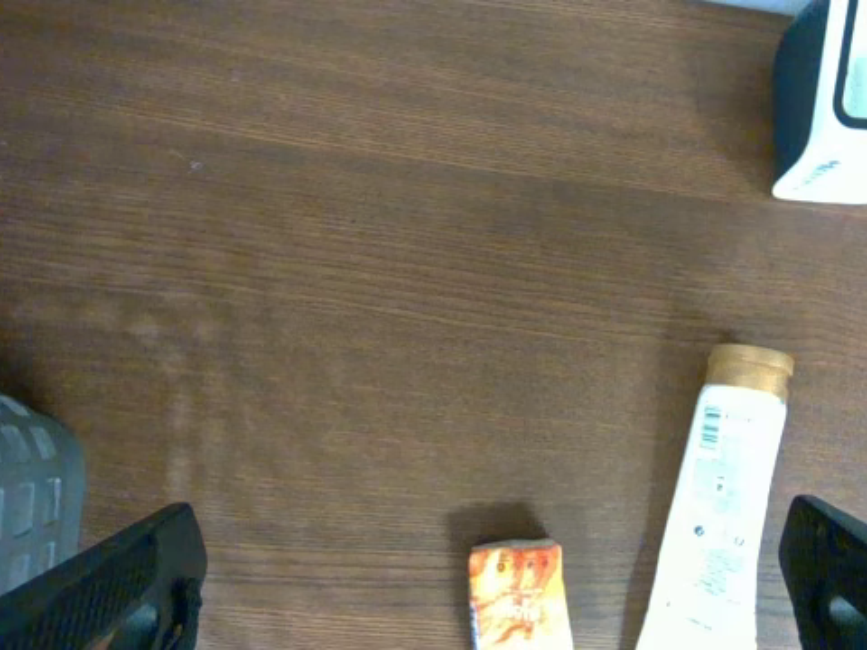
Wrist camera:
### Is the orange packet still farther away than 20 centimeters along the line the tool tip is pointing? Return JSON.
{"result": false}

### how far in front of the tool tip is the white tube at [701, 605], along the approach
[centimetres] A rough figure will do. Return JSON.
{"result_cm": 16}

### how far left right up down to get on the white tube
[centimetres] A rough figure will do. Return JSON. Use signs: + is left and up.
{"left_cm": -12, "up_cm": -23}

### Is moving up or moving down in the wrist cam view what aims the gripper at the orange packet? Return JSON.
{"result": "down"}

